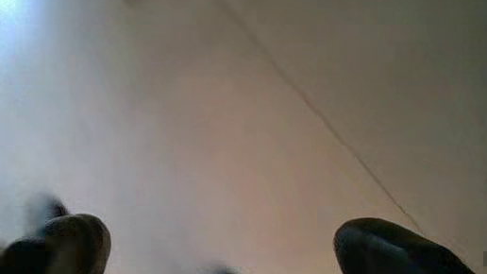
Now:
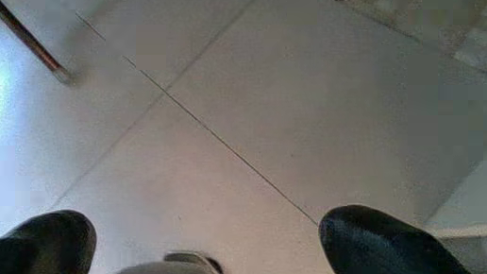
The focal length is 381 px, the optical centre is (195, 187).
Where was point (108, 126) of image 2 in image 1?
[169, 53]
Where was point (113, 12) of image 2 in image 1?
out of view
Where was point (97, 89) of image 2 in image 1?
[160, 10]
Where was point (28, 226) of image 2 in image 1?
on the gripper
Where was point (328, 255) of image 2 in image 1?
on the gripper
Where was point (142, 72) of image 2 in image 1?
out of view
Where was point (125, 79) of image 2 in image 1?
[191, 1]
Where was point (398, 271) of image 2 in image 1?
on the gripper
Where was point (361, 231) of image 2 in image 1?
on the gripper
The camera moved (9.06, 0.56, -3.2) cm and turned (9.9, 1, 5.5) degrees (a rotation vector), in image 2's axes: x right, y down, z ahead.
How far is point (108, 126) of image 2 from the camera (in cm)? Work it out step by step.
Same point in image 1: (169, 53)
Lens distortion: small
Corrected for the turn = (169, 53) rotated by (-9.9, -1, -5.5) degrees = (154, 126)
Shift in x = 154 − 108 = 46 px
Pixels from centre = 154 − 195 = -41 px
Depth = (focal length × move right − pixels from centre × move ahead) ÷ shift = (381 × 9.06 − (-41) × (-3.2)) ÷ 46 = (3451.86 − 131.2) ÷ 46 = 3320.66 ÷ 46 = 72.2 cm
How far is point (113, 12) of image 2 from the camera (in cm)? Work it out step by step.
Same point in image 1: out of view, so can't triangulate
Depth by eye ≈ 74.8 cm
